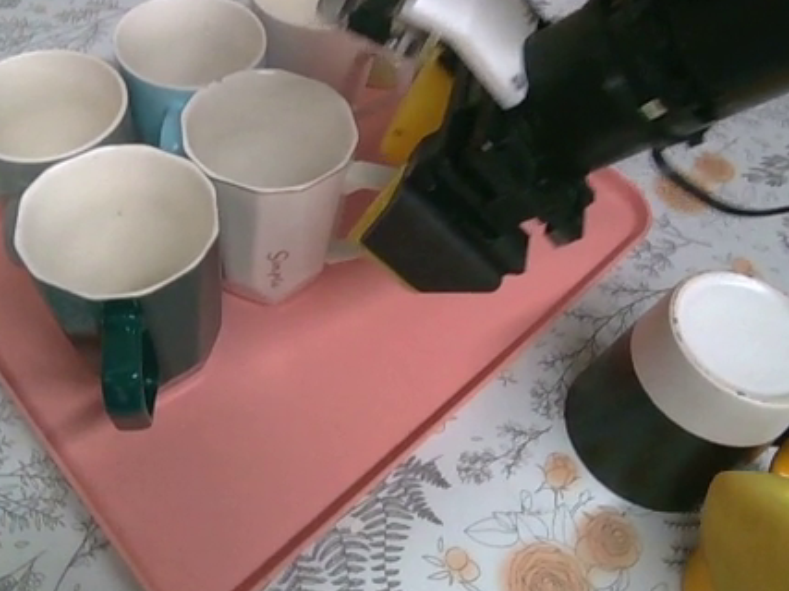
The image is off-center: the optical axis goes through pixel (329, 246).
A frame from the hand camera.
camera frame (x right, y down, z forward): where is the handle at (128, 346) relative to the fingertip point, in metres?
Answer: (-0.079, 0.004, 0.181)
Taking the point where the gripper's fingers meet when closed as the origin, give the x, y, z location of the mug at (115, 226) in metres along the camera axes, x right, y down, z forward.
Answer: (-0.100, -0.044, 0.237)
